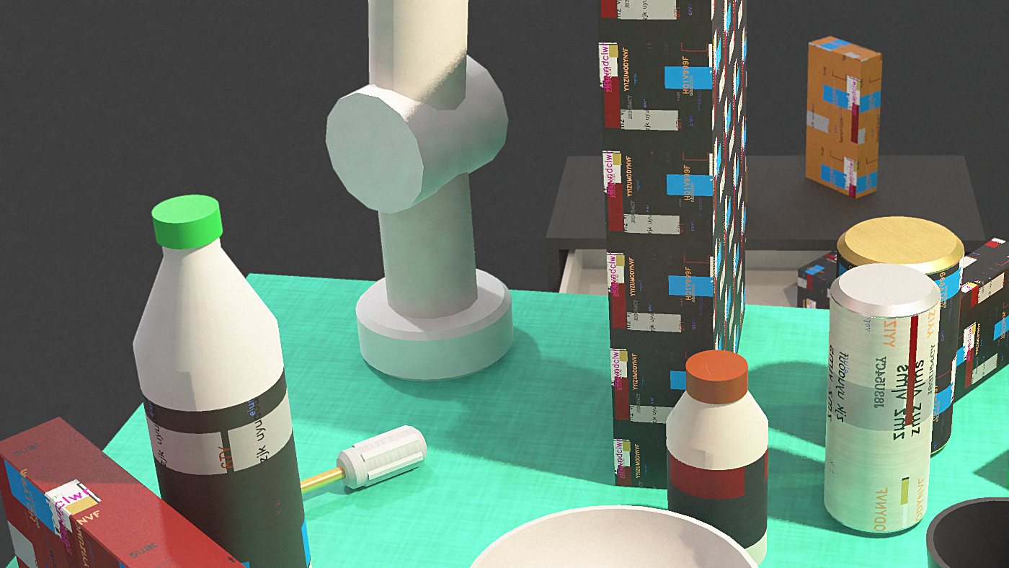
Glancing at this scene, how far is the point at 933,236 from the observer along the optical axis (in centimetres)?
89.2

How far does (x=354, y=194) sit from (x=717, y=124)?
0.841ft

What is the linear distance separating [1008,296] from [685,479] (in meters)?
0.273

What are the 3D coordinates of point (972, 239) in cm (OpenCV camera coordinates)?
(58.0, -5.5, 207.5)

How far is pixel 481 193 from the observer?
137.39 inches

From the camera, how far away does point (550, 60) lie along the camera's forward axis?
13.725ft

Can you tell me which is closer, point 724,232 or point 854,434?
point 854,434

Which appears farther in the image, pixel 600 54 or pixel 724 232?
pixel 724 232

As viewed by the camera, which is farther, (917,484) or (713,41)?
(917,484)

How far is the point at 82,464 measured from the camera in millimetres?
805

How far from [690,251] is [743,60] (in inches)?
7.44

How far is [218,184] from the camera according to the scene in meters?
3.615

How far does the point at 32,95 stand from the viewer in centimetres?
419.0

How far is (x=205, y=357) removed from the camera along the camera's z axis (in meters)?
0.756

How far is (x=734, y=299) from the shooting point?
3.261ft

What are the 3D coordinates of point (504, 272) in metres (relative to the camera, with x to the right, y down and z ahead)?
(0.001, -0.021, 3.158)

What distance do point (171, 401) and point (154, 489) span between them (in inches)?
7.54

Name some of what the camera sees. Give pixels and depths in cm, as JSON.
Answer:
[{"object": "can", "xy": [880, 396], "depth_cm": 82.1}]
